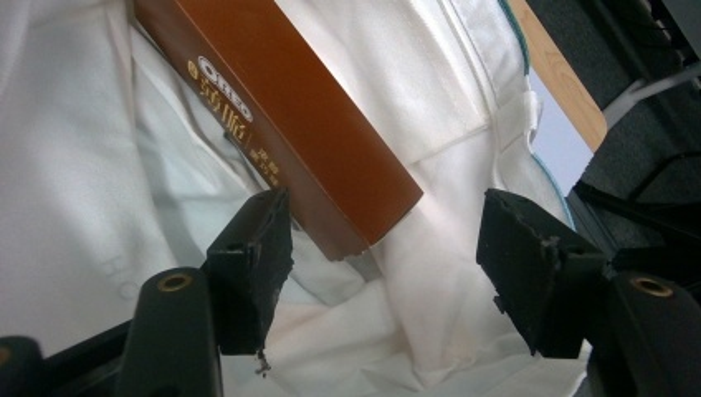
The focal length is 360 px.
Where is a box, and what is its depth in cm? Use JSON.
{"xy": [281, 106], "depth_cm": 17.5}
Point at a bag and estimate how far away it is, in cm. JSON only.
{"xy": [81, 205], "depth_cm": 15.0}
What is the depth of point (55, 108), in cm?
15.6
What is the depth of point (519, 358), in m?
0.181
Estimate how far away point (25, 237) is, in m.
0.130
